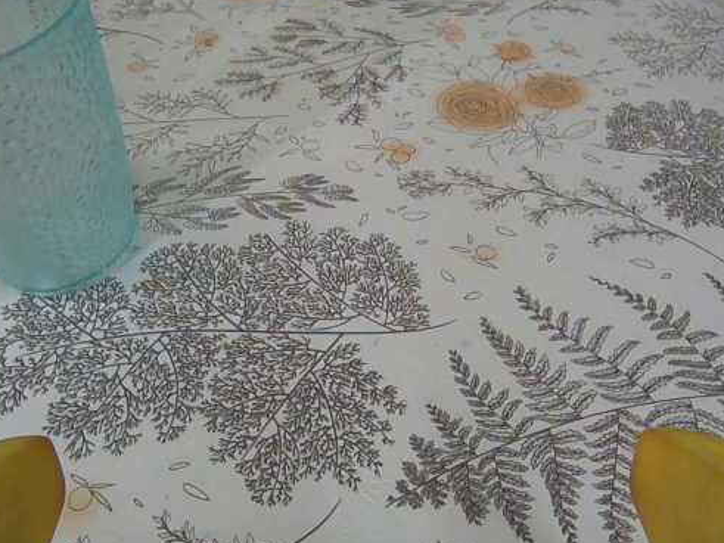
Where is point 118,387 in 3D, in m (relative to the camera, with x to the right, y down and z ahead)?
(-0.079, 0.038, 0.186)

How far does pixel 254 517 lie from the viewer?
0.536 feet

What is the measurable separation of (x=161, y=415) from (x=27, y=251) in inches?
2.68

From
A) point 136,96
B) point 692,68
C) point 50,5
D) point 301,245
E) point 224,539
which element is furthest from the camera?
point 692,68

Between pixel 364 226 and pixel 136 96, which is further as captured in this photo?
pixel 136 96

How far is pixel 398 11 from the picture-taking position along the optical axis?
337 mm

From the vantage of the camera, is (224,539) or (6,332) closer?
(224,539)

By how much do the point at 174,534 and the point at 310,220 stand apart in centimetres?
12.2

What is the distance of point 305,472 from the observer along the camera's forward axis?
17.1 cm

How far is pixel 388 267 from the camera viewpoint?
218 mm

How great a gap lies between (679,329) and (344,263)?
0.396ft

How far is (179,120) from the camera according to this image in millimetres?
271

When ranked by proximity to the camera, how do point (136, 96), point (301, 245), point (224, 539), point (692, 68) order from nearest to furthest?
1. point (224, 539)
2. point (301, 245)
3. point (136, 96)
4. point (692, 68)

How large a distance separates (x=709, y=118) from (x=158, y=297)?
0.870 feet

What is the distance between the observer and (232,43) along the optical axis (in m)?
0.31

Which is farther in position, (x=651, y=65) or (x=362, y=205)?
(x=651, y=65)

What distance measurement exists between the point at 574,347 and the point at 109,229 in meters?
0.17

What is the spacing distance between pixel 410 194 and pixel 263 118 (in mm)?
84

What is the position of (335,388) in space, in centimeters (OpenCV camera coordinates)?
(-0.9, 3.8, 18.8)

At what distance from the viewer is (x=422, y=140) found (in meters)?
0.26

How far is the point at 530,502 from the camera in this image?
0.552 ft

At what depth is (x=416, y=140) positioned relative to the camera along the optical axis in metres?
0.26

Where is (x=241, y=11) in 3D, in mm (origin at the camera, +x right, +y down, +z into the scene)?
(-73, -157, 336)
